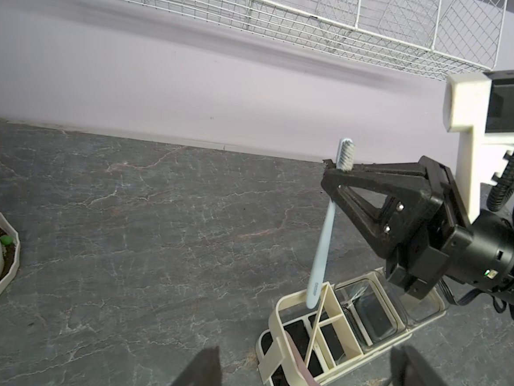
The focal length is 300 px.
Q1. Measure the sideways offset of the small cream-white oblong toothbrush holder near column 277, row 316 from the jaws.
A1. Best guess: 1.0 inches left.

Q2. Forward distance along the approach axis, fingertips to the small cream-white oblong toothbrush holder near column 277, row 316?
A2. 6.1 inches forward.

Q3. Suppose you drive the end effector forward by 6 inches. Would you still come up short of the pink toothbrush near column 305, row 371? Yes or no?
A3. no

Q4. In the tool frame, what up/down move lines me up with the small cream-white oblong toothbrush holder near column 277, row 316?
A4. The up/down offset of the small cream-white oblong toothbrush holder near column 277, row 316 from the tool axis, in the gripper frame, is 5.8 inches down.

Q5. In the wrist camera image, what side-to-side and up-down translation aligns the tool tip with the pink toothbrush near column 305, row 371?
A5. 0.1 inches right and 6.3 inches down, then it's aligned.

